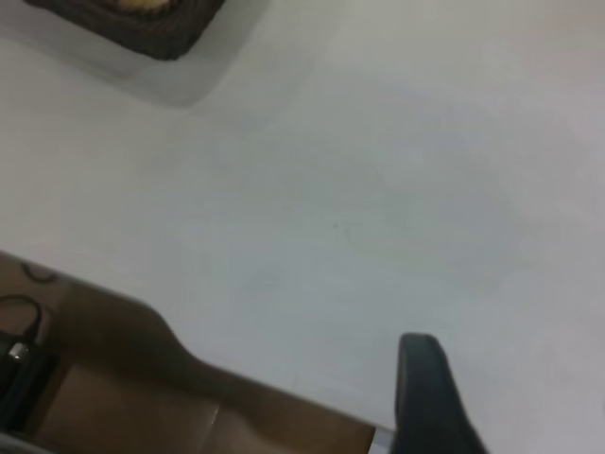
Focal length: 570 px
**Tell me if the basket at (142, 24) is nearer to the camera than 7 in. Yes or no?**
No.

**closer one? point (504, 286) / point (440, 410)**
Point (440, 410).

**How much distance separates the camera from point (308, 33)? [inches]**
19.7 in.

